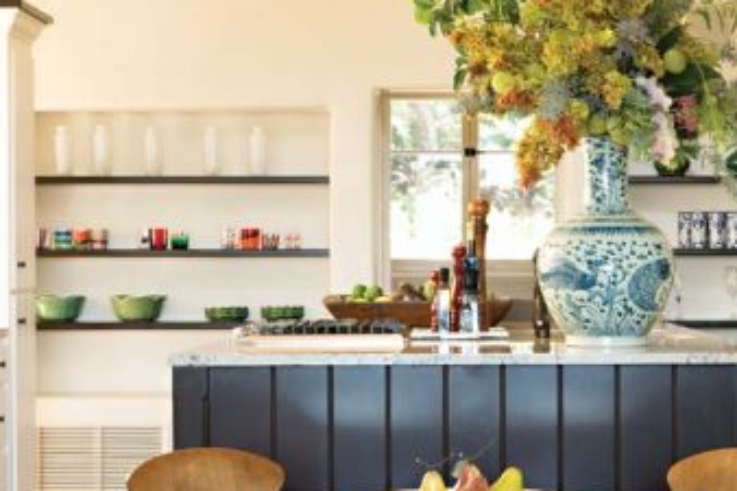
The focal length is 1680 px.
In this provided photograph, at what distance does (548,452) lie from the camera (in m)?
4.21

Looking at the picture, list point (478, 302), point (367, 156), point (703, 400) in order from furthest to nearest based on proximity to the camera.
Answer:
point (367, 156) → point (478, 302) → point (703, 400)

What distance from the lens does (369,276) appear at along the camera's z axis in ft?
26.7

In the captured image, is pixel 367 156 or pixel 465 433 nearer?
pixel 465 433

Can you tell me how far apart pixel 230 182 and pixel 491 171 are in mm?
1321

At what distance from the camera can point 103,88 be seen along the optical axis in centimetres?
829

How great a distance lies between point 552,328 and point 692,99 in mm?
1171

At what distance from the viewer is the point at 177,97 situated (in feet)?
27.2

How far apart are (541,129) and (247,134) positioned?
4.59 meters

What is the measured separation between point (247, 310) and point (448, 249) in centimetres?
106

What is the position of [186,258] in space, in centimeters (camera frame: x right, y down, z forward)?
(-90, 7, 847)

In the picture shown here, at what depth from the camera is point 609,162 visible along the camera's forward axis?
170 inches

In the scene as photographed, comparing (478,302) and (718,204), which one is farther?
(718,204)

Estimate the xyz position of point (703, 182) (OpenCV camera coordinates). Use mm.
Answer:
(1653, -315, 8233)

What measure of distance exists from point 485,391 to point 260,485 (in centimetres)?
82

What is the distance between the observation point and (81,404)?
809 cm

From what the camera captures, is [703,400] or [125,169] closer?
[703,400]

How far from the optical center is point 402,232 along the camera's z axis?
8518mm

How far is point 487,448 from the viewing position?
165 inches

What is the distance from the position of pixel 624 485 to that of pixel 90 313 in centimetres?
477

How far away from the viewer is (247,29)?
828 centimetres

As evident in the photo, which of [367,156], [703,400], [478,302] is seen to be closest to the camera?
[703,400]

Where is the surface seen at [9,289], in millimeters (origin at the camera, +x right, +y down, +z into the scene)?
(-1482, 184, 7155)
